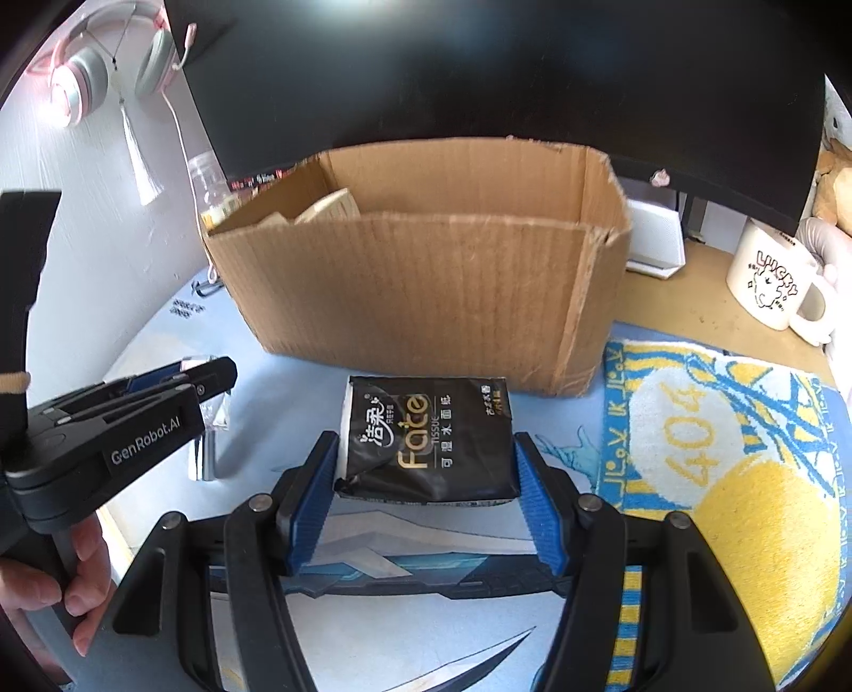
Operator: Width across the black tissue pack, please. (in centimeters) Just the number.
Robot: 6
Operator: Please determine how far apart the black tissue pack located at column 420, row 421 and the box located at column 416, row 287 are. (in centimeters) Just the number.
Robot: 5
